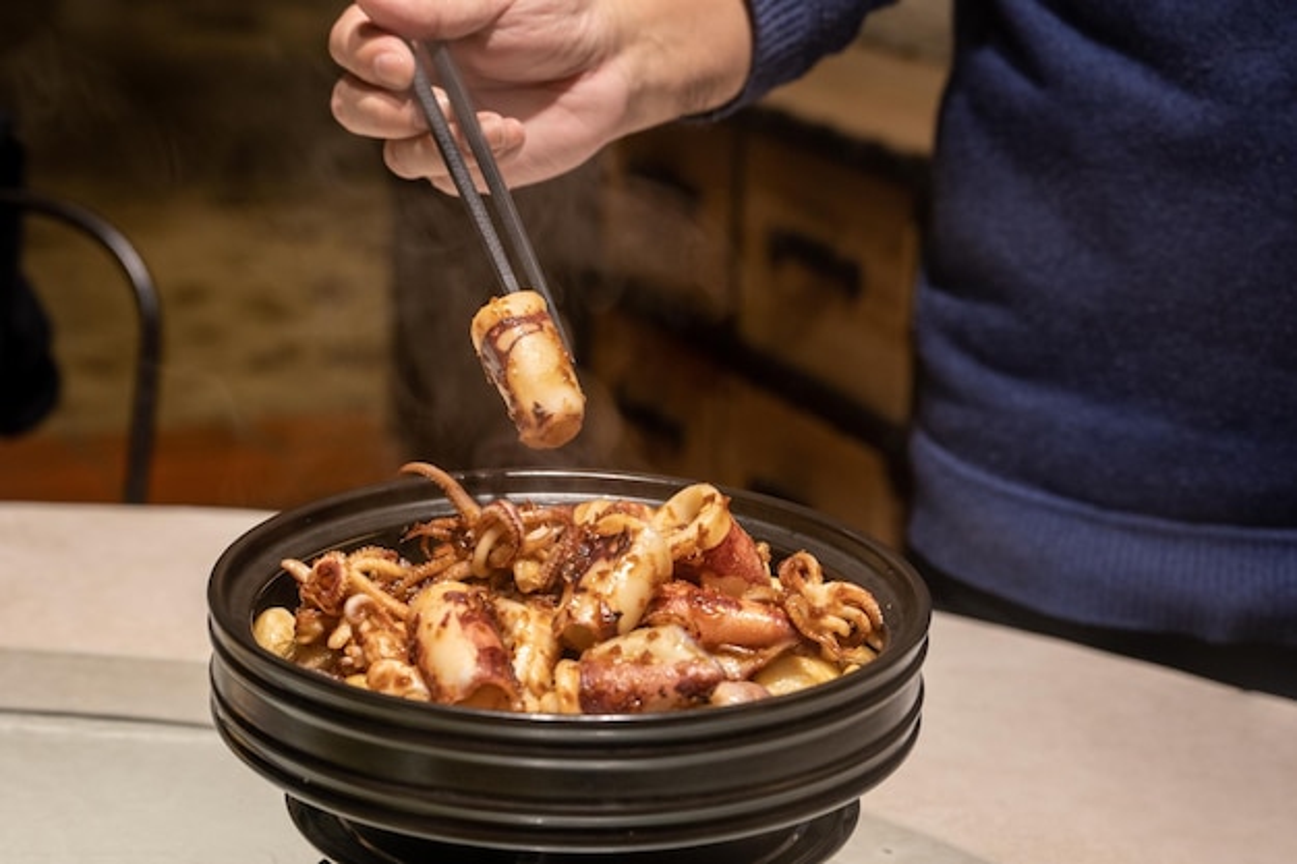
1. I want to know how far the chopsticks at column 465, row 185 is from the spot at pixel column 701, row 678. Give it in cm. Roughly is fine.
22 cm.
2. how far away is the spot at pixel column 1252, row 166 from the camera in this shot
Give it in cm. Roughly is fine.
119 cm.
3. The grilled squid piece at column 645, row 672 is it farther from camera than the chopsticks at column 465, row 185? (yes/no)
No.
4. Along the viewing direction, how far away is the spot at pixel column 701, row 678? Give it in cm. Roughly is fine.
75 cm.
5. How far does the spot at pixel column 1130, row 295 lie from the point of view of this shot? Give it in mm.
1236 mm.
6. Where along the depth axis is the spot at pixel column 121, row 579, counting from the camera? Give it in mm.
1133 mm.
